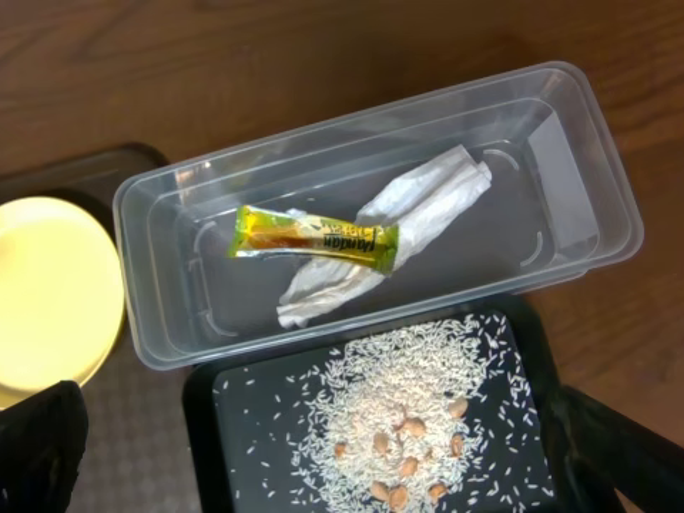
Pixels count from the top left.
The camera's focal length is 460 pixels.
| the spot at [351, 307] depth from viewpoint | 14.7 inches |
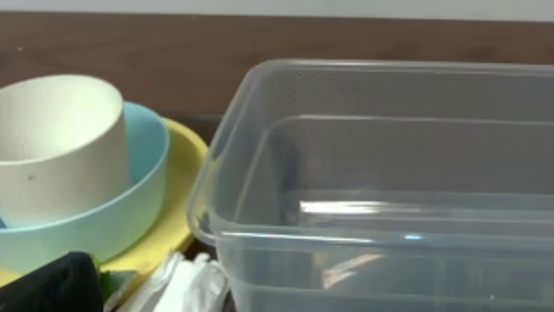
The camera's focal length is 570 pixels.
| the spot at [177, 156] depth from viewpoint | 15.5 inches |
